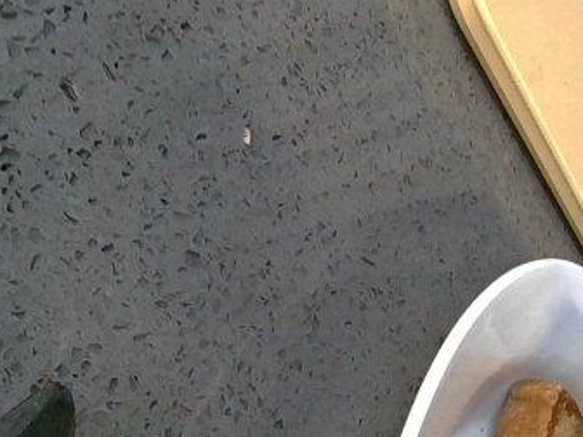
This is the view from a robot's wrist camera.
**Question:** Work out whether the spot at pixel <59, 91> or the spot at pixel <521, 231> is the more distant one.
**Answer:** the spot at pixel <521, 231>

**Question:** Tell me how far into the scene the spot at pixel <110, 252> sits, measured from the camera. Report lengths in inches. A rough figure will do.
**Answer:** 5 in

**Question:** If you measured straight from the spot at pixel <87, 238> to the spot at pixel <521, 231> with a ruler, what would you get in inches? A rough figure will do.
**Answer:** 7 in

